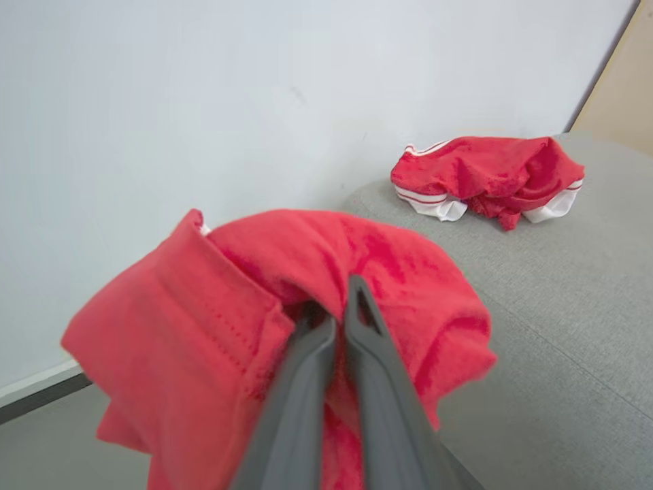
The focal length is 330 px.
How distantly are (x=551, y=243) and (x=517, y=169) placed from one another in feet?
0.362

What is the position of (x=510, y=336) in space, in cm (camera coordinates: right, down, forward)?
(20.4, 10.1, 35.7)

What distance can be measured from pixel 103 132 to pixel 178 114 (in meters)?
0.086

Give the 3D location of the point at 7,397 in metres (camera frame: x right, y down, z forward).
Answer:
(-0.455, 0.217, 0.446)

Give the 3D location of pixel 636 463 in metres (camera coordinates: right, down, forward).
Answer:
(0.293, 0.207, 0.283)

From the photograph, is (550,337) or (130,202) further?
(130,202)

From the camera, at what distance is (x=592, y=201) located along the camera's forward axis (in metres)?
0.519

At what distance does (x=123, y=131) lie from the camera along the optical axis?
0.382 m

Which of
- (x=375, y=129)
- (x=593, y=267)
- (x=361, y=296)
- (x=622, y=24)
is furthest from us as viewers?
(x=622, y=24)

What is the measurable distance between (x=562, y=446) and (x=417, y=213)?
0.316 meters

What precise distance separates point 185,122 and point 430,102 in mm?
519

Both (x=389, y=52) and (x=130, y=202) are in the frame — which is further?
(x=389, y=52)

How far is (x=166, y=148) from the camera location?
16.68 inches

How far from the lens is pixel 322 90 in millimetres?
528

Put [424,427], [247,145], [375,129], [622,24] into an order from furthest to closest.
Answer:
[622,24]
[375,129]
[247,145]
[424,427]

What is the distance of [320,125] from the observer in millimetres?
562

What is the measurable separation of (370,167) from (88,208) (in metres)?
0.508

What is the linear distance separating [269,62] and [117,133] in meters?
0.212

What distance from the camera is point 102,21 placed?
319mm

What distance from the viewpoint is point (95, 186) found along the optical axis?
394mm

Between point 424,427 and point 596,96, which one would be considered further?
point 596,96

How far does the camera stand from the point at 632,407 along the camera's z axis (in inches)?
11.50

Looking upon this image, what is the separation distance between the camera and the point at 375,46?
54.7 centimetres
